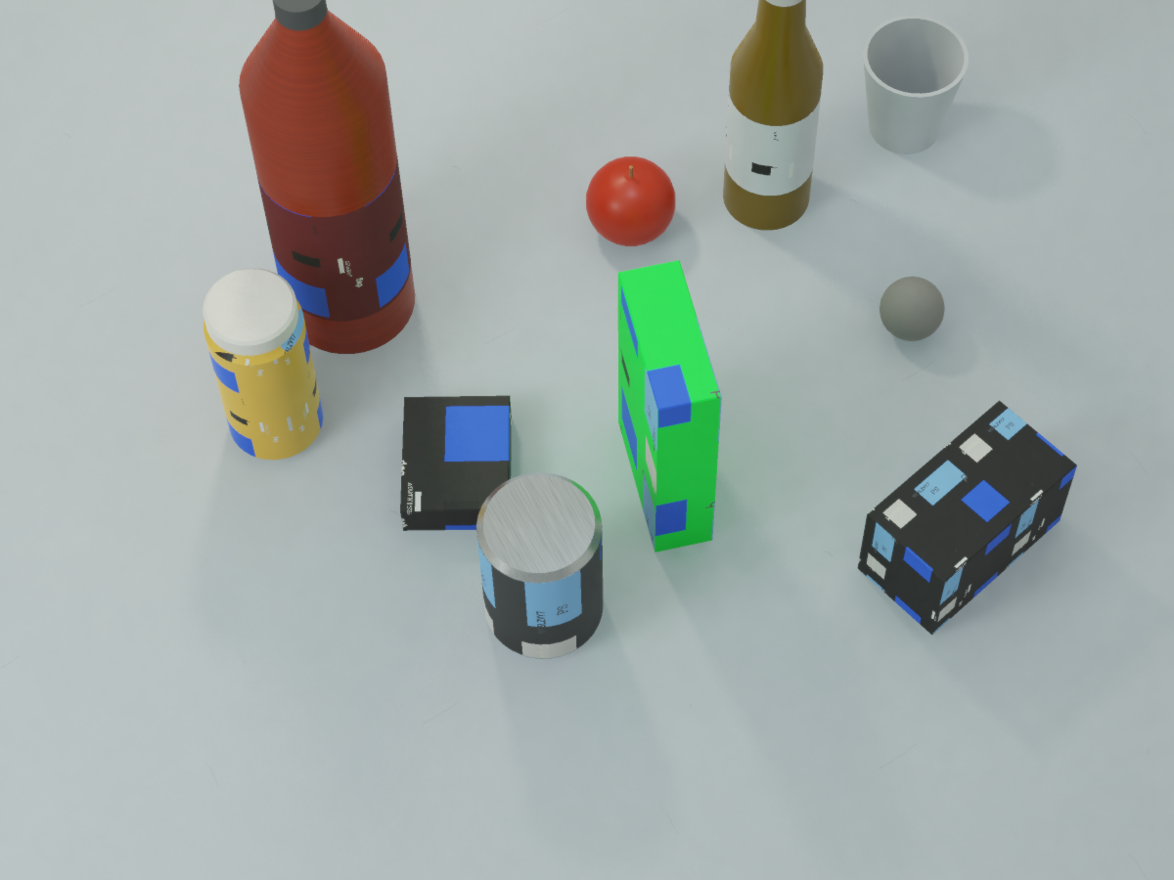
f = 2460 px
> Work out how far the ball seen at [912, 308] is from the camera's viewpoint. Use cm. Digits only.
160
> What's the camera depth reading for the bottle seen at [330, 176]? Use cm. Digits only.
147
> Tell me the distance from the viewpoint to the box seen at [667, 405]. Use cm. Digits only.
141
> Now find how far the ball seen at [912, 308] is from the box seen at [667, 405]. Use cm. Digits only.
26
> Based on this photo, what's the distance between the bottle seen at [330, 176] and the spot at [352, 154]? Use cm. Digits only.
2
> Checking: how far is the spot at [277, 354] from my camera right now? Use cm. Digits only.
149
